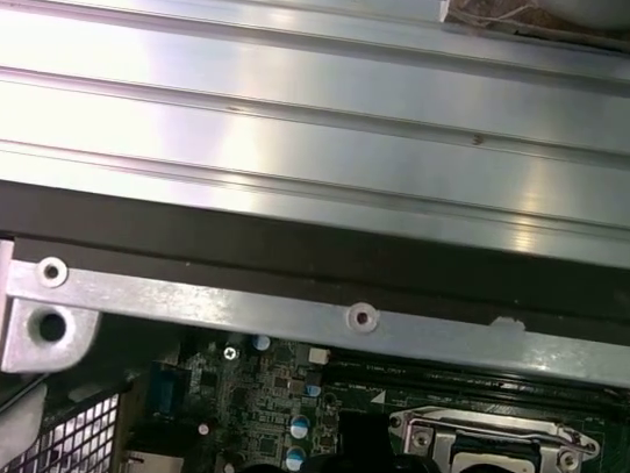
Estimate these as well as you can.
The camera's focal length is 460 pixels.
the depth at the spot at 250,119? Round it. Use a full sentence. The distance from the camera to the spot at 250,119 is 26 centimeters.
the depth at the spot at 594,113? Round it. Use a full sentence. The distance from the camera to the spot at 594,113 is 25 centimeters.
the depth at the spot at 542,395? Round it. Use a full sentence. The distance from the camera to the spot at 542,395 is 21 centimeters.
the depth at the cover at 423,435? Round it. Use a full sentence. The distance from the camera to the cover at 423,435 is 21 centimeters.
